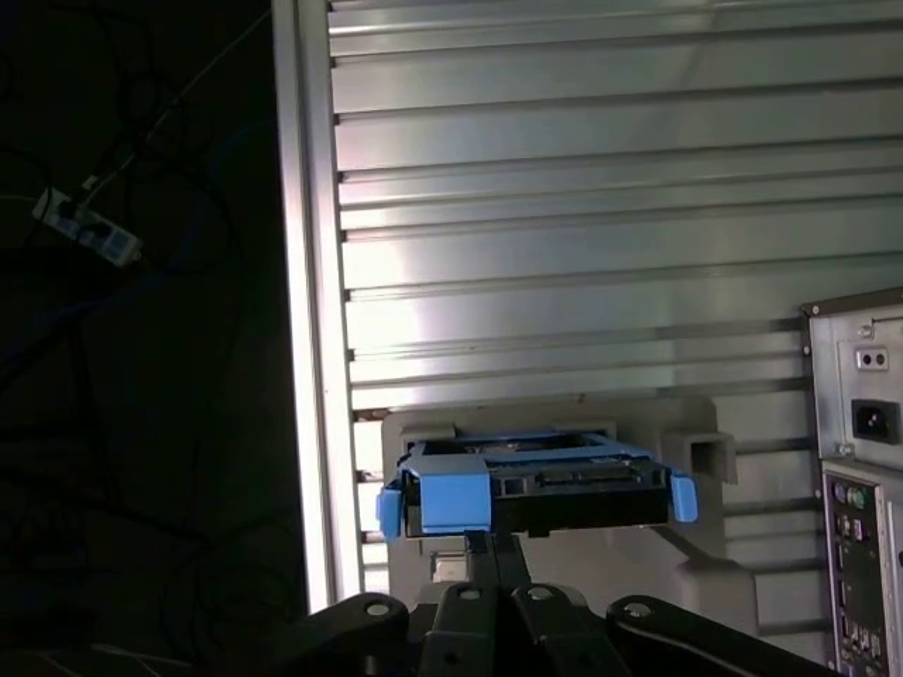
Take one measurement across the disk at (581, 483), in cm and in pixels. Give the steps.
Real size ≈ 11.2 cm
Edge pixels: (382, 492), (692, 479)
Size in the image = sqrt((692 - 382)^2 + (492 - 479)^2) = 310 px
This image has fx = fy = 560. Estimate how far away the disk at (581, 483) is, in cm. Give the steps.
Depth = focal length * real size / size in the image = 560 * 11.2 / 310 = 20.2 cm
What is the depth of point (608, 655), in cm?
8.7
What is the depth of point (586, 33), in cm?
37.4
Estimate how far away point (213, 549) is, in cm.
117.0
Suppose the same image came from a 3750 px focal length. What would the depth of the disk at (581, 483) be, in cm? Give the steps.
Depth = focal length * real size / size in the image = 3750 * 11.2 / 310 = 135.5 cm
